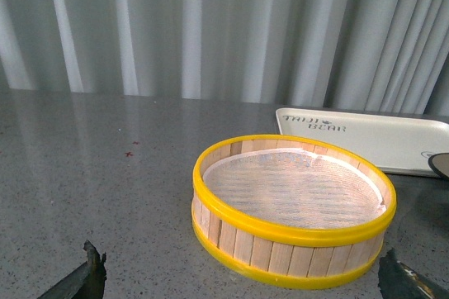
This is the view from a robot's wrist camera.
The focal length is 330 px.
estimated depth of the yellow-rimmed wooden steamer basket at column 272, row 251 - 0.284 meters.
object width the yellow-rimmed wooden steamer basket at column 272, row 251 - 0.182 meters.
